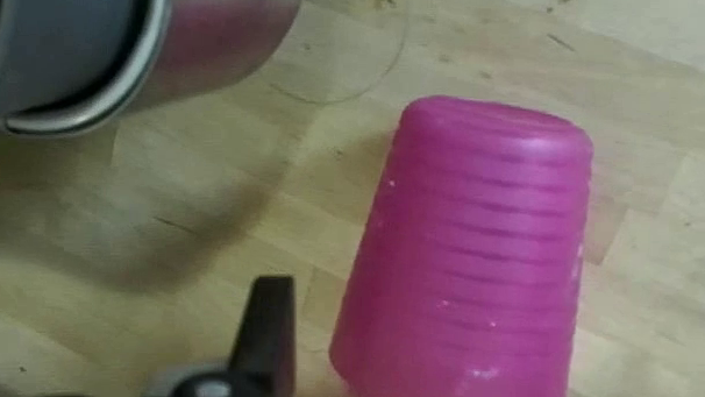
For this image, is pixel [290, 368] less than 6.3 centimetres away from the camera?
no
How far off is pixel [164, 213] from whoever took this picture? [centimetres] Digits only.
34.8
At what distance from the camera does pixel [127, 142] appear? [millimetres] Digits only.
345
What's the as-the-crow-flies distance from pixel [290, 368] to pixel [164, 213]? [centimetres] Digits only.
21.3
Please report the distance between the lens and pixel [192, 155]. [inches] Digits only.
13.2
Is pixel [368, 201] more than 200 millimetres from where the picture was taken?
yes
